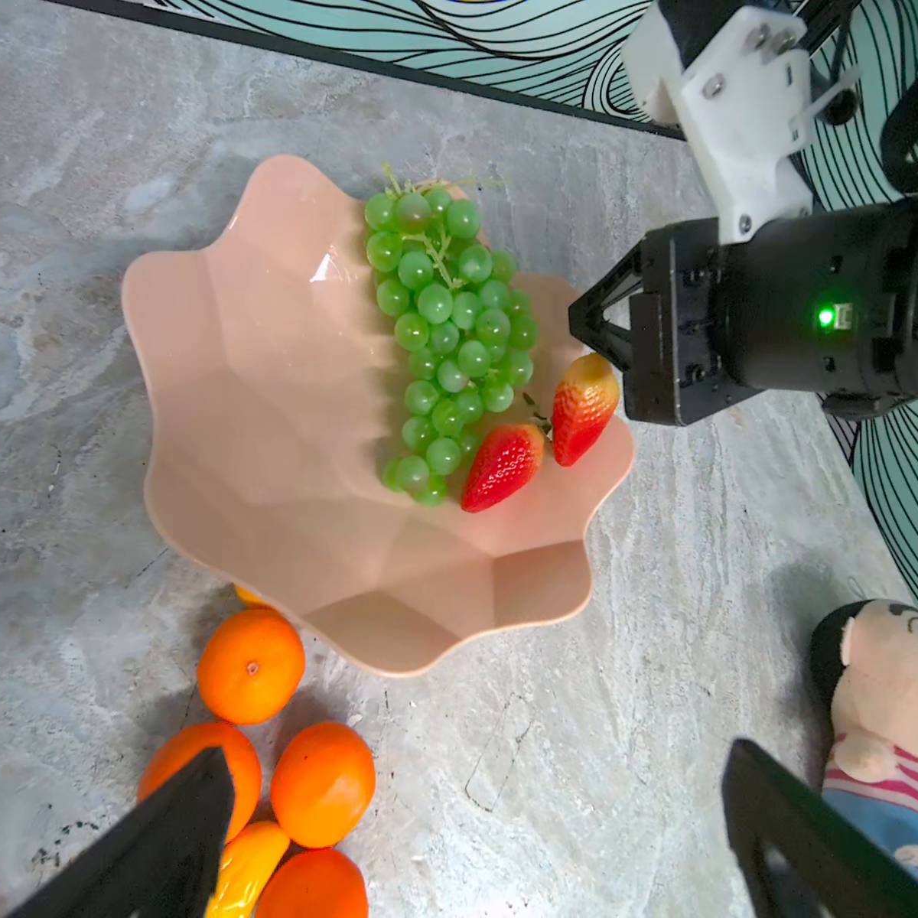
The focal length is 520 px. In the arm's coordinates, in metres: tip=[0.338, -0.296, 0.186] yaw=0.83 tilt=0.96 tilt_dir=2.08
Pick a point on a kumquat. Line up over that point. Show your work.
Kumquat: pixel (323, 786)
Going straight down, the gripper lands at: (330, 743)
Error right in the picture ≈ -0.001 m
Error up in the picture ≈ -0.014 m
Picture right, in the arm's axes = (cos(yaw), sin(yaw)) = (cos(0.83), sin(0.83)) = (0.675, 0.738)
Picture up, in the arm's axes = (-sin(yaw), cos(yaw)) = (-0.738, 0.675)
Move = error right × picture right + error up × picture up = -0.001 × (0.675, 0.738) + (-0.014) × (-0.738, 0.675) = (0.010, -0.010) m
Target = tip + move = (0.338, -0.296) + (0.010, -0.010) = (0.348, -0.306) m
Distance to move = √(0.010² + (-0.010)²) = 0.014 m
Lined up before the move (within 0.02 m)? 0.014 < 0.02, so yes
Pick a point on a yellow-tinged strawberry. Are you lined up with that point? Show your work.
Yellow-tinged strawberry: pixel (584, 406)
Going straight down, the gripper lands at: (330, 743)
Error right in the picture ≈ 0.104 m
Error up in the picture ≈ 0.145 m
Picture right, in the arm's axes = (cos(yaw), sin(yaw)) = (cos(0.83), sin(0.83)) = (0.675, 0.738)
Picture up, in the arm's axes = (-sin(yaw), cos(yaw)) = (-0.738, 0.675)
Move = error right × picture right + error up × picture up = 0.104 × (0.675, 0.738) + 0.145 × (-0.738, 0.675) = (-0.037, 0.175) m
Target = tip + move = (0.338, -0.296) + (-0.037, 0.175) = (0.301, -0.121) m
Distance to move = √((-0.037)² + 0.175²) = 0.179 m
Lined up (within 0.02 m)? 0.179 ≥ 0.02, so no
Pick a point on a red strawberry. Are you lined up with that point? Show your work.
Red strawberry: pixel (503, 465)
Going straight down, the gripper lands at: (330, 743)
Error right in the picture ≈ 0.075 m
Error up in the picture ≈ 0.124 m
Picture right, in the arm's axes = (cos(yaw), sin(yaw)) = (cos(0.83), sin(0.83)) = (0.675, 0.738)
Picture up, in the arm's axes = (-sin(yaw), cos(yaw)) = (-0.738, 0.675)
Move = error right × picture right + error up × picture up = 0.075 × (0.675, 0.738) + 0.124 × (-0.738, 0.675) = (-0.041, 0.139) m
Target = tip + move = (0.338, -0.296) + (-0.041, 0.139) = (0.297, -0.157) m
Distance to move = √((-0.041)² + 0.139²) = 0.145 m
Lined up (within 0.02 m)? 0.145 ≥ 0.02, so no
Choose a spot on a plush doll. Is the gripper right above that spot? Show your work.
Plush doll: pixel (909, 716)
Going straight down, the gripper lands at: (330, 743)
Error right in the picture ≈ 0.354 m
Error up in the picture ≈ 0.007 m
Picture right, in the arm's axes = (cos(yaw), sin(yaw)) = (cos(0.83), sin(0.83)) = (0.675, 0.738)
Picture up, in the arm's axes = (-sin(yaw), cos(yaw)) = (-0.738, 0.675)
Move = error right × picture right + error up × picture up = 0.354 × (0.675, 0.738) + 0.007 × (-0.738, 0.675) = (0.234, 0.266) m
Target = tip + move = (0.338, -0.296) + (0.234, 0.266) = (0.572, -0.030) m
Distance to move = √(0.234² + 0.266²) = 0.354 m
Lined up (within 0.02 m)? 0.354 ≥ 0.02, so no
